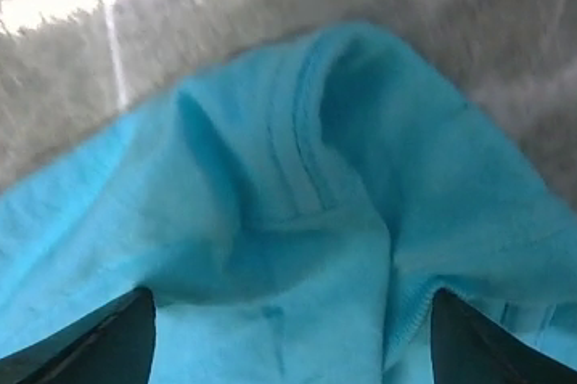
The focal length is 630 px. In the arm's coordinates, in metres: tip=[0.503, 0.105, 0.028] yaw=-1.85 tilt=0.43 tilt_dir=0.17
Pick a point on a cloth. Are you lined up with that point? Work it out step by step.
Cloth: pixel (293, 198)
Where the gripper would land: (291, 300)
Gap right in the picture ≈ 0.001 m
Gap up in the picture ≈ 0.028 m
Picture right, in the arm's axes = (cos(yaw), sin(yaw)) = (cos(-1.85), sin(-1.85)) = (-0.276, -0.961)
Picture up, in the arm's axes = (-sin(yaw), cos(yaw)) = (0.961, -0.276)
Move = gap right × picture right + gap up × picture up = 0.001 × (-0.276, -0.961) + 0.028 × (0.961, -0.276) = (0.027, -0.009) m
Target = tip + move = (0.503, 0.105) + (0.027, -0.009) = (0.530, 0.096) m
Length of the move = √(0.027² + (-0.009)²) = 0.028 m
Lined up (within 0.02 m)? 0.028 ≥ 0.02, so no
